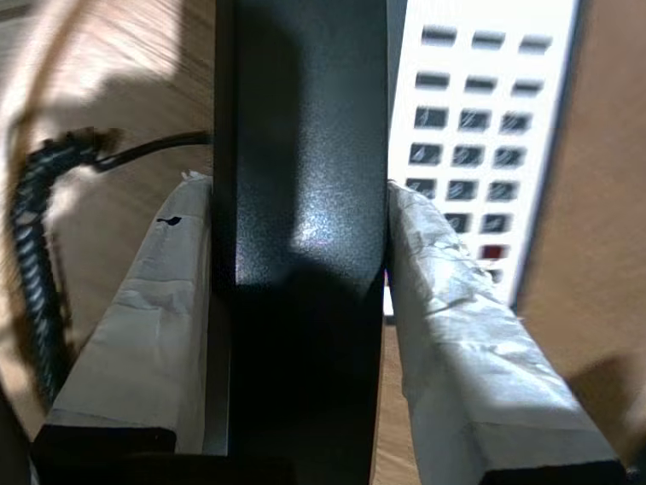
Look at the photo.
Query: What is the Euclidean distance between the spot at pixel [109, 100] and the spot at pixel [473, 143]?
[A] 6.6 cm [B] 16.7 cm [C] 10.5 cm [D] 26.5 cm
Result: [B] 16.7 cm
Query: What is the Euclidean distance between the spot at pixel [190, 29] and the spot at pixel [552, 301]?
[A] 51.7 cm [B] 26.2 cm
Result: [B] 26.2 cm
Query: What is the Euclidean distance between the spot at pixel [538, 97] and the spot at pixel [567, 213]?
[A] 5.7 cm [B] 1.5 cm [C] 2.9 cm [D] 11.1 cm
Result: [D] 11.1 cm
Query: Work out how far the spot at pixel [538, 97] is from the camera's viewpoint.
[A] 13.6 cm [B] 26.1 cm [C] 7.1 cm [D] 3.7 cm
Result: [B] 26.1 cm
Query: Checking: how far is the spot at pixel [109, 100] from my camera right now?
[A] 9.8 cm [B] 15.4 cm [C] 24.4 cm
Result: [C] 24.4 cm
